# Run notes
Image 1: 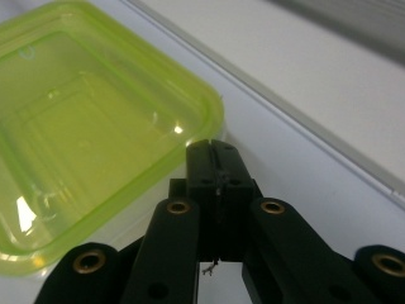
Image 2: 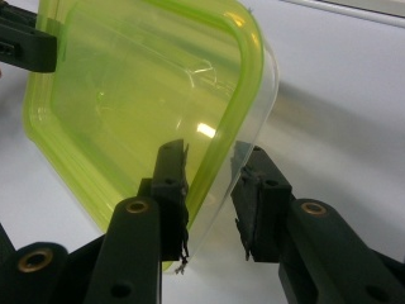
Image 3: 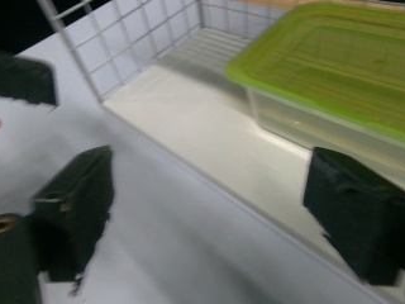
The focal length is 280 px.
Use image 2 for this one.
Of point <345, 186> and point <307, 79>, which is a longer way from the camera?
Point <307, 79>
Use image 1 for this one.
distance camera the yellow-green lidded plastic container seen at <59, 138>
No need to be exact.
17 cm
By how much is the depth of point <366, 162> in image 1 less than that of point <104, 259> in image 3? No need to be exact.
3 cm
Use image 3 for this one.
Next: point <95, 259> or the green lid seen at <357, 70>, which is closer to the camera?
Point <95, 259>
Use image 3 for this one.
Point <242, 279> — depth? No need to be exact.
16 cm
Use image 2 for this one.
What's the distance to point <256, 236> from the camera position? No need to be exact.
8 cm
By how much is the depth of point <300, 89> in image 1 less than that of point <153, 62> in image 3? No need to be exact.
11 cm
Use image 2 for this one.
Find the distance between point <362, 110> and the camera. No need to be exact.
15 cm
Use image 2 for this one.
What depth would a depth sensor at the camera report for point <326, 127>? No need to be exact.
15 cm
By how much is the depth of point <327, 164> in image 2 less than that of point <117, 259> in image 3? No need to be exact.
3 cm
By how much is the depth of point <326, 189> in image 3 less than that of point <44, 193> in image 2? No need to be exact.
11 cm
